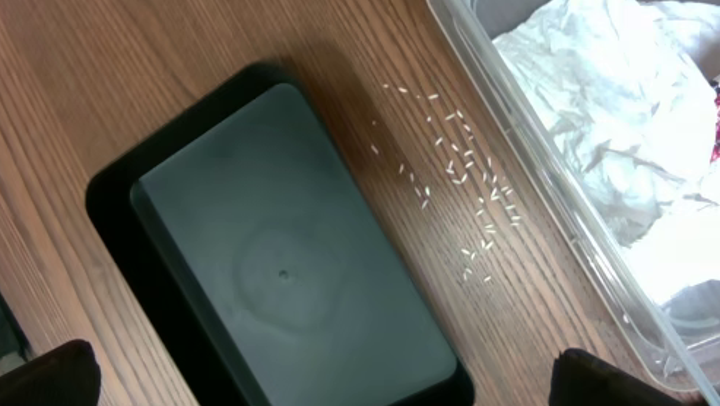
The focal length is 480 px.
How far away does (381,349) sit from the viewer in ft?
1.17

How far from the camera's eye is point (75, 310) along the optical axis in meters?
0.40

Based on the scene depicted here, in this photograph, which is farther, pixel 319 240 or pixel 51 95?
pixel 51 95

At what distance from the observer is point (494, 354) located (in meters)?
0.35

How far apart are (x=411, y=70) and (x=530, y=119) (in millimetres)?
111

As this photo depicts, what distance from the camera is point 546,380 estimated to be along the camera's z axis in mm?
344

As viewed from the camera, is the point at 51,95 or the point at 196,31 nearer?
the point at 196,31

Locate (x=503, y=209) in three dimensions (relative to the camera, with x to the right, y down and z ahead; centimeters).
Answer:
(9.8, 0.5, 33.5)

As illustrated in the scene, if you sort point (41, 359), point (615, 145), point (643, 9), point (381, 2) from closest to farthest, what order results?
point (41, 359) < point (615, 145) < point (643, 9) < point (381, 2)

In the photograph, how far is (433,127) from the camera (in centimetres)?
33.5

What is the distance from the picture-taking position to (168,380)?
395 mm

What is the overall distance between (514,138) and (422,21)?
102 mm

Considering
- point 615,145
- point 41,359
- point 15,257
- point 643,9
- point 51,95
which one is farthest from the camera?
point 15,257

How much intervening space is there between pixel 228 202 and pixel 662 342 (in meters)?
0.32

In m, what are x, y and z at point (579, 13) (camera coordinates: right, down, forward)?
(0.128, -0.111, 0.285)

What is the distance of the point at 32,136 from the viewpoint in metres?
0.39

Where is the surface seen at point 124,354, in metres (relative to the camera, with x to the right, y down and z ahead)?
(-0.205, 0.132, 0.399)

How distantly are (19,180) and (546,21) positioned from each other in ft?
1.43

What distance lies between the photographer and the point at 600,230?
0.788 feet

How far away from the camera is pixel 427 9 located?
32.7 centimetres

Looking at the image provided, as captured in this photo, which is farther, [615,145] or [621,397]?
[615,145]

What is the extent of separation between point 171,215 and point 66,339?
16.2cm

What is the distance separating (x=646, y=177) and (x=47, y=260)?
44.9 cm
